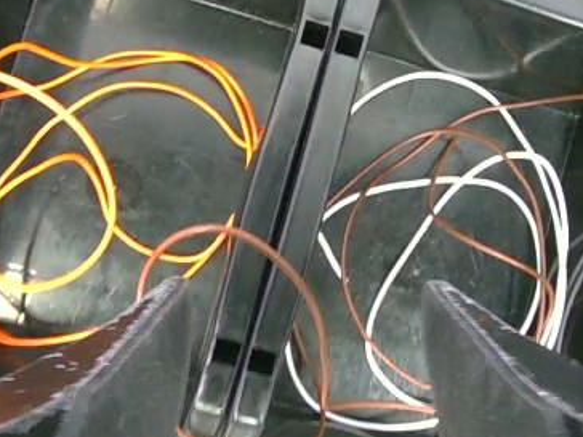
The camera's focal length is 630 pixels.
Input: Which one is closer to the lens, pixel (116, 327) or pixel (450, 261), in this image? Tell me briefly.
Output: In the comparison between pixel (116, 327) and pixel (450, 261), the closer to the camera is pixel (116, 327).
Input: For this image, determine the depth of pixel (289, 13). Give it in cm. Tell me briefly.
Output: Pixel (289, 13) is at a depth of 23.1 centimeters.
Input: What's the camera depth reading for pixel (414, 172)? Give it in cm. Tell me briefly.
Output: Looking through the camera, pixel (414, 172) is about 24.9 centimeters away.
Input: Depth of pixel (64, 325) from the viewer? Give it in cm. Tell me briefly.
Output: Measured from the camera, pixel (64, 325) is 24.0 centimeters away.
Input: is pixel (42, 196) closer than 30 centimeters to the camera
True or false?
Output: true
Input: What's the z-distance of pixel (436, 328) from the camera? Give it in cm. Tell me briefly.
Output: The distance between the lens and pixel (436, 328) is 12.8 centimeters.
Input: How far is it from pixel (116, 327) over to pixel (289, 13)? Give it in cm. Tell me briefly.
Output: The direct distance between pixel (116, 327) and pixel (289, 13) works out to 15.6 centimeters.
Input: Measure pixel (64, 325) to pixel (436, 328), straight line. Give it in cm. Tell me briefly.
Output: From pixel (64, 325) to pixel (436, 328) it is 16.2 centimeters.
